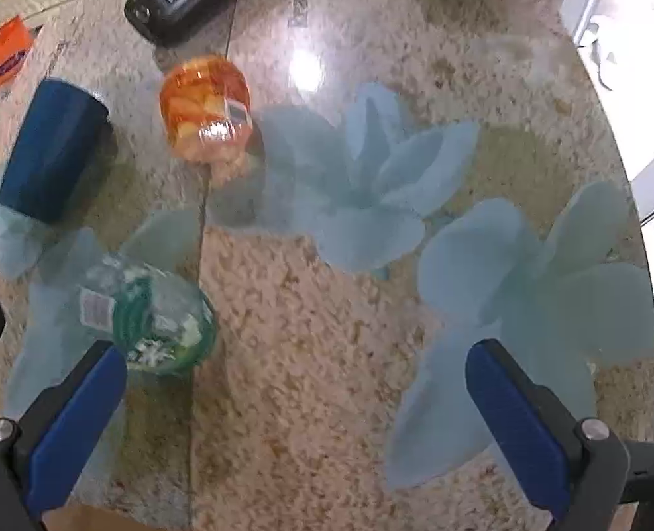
Operator: Is the spot at (64,465) located more distant from the camera compared to the spot at (488,385)?
(A) No
(B) Yes
Robot: (A) No
Operator: Next, the distance between the spot at (98,102) and the spot at (213,412).
(A) 0.551 m
(B) 0.268 m
(C) 0.131 m
Robot: (B) 0.268 m
Operator: farther from camera: the spot at (543,164) or the spot at (611,0)?
(A) the spot at (543,164)
(B) the spot at (611,0)
Robot: (B) the spot at (611,0)
Operator: Range to the spot at (98,102)?
(A) 1.164 m
(B) 0.144 m
(C) 0.580 m
(D) 0.289 m
Robot: (D) 0.289 m
